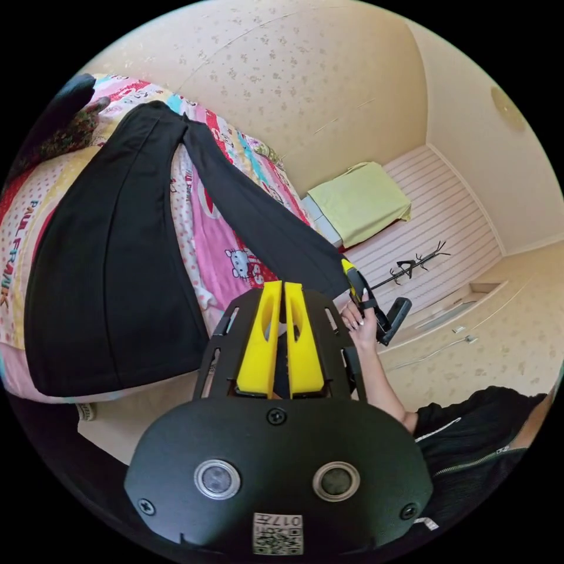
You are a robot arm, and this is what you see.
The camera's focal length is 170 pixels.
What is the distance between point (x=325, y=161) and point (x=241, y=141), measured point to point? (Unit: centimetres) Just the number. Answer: 119.5
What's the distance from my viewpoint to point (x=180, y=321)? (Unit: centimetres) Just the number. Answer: 21.6
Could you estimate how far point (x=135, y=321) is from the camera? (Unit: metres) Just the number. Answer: 0.163
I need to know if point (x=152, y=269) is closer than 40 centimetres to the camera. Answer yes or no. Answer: Yes.
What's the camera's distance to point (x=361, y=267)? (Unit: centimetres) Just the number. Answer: 231.9
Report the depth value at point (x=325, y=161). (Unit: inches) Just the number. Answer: 66.9
